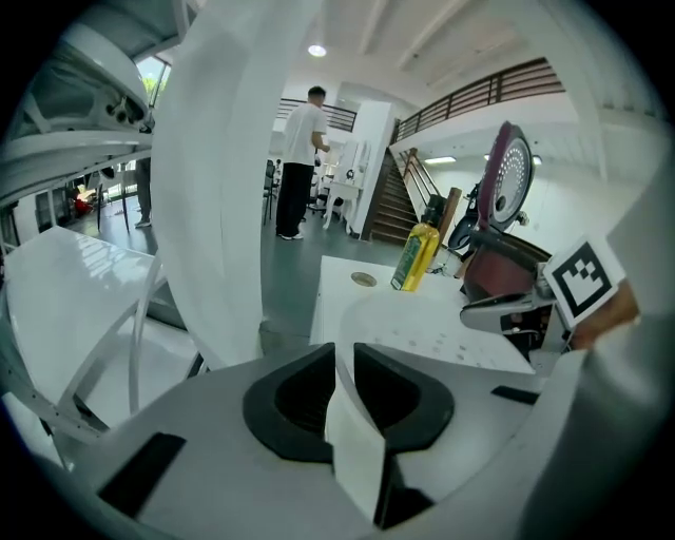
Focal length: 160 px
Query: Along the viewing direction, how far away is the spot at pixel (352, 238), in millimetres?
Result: 2411 mm
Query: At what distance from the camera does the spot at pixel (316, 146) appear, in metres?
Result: 1.366 m
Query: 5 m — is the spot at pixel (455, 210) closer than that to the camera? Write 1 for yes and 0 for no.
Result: 1
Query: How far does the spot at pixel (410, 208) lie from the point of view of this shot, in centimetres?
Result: 331.7 cm
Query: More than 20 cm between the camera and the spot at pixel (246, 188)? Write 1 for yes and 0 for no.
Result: 1
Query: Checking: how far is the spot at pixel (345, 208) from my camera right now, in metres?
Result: 2.978 m
